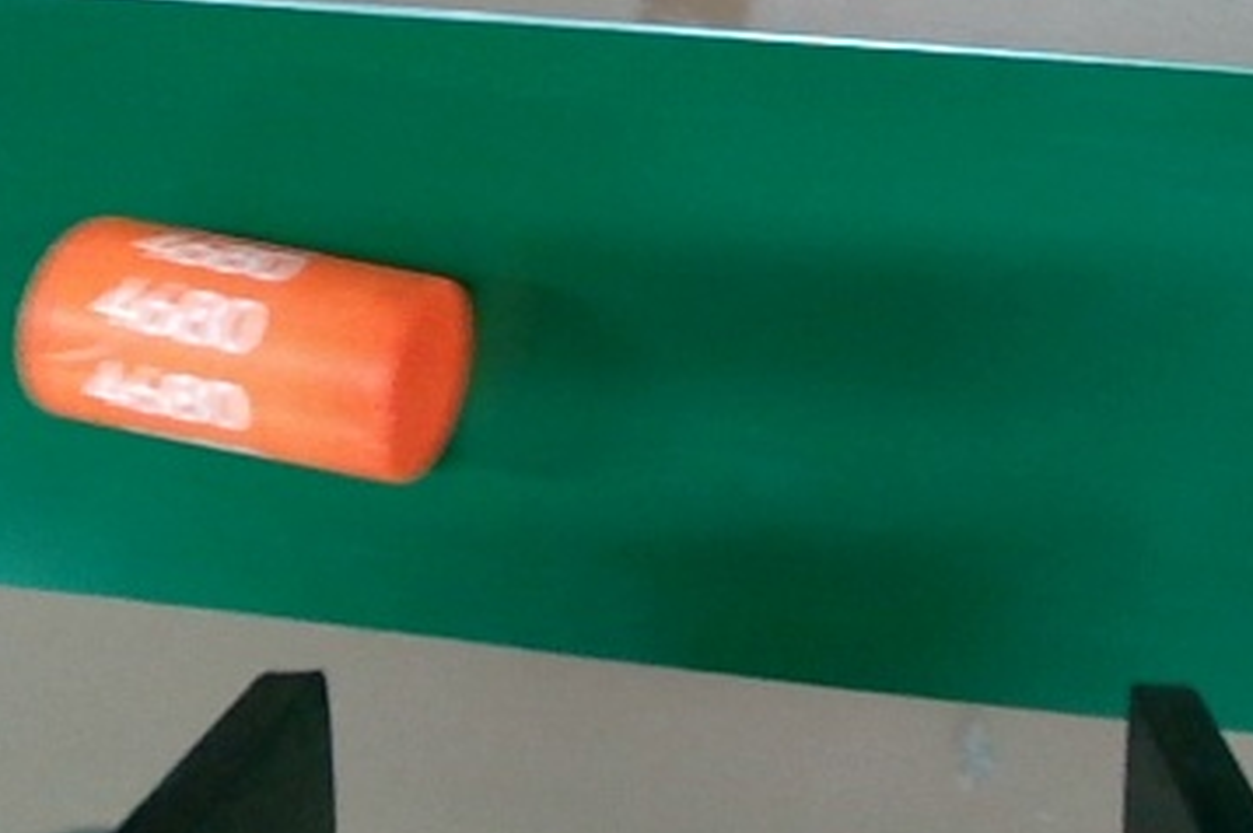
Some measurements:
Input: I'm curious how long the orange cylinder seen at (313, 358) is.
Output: 3.8 inches.
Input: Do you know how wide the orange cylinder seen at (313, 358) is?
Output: 1.7 inches.
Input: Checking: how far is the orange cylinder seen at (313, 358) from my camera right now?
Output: 11.1 inches.
